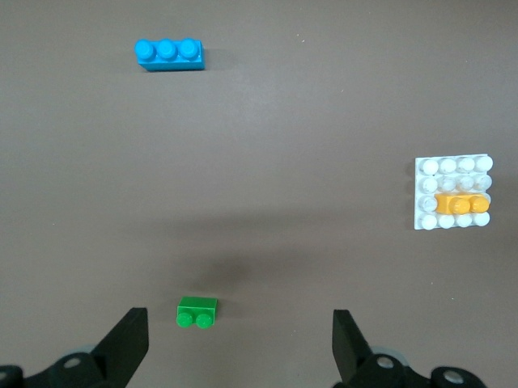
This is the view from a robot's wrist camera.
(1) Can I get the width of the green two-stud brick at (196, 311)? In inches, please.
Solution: 2.6 inches
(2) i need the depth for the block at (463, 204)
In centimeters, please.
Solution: 49.7 centimeters
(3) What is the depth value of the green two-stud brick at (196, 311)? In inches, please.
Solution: 20.5 inches
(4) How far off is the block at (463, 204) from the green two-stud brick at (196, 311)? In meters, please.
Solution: 0.468 meters
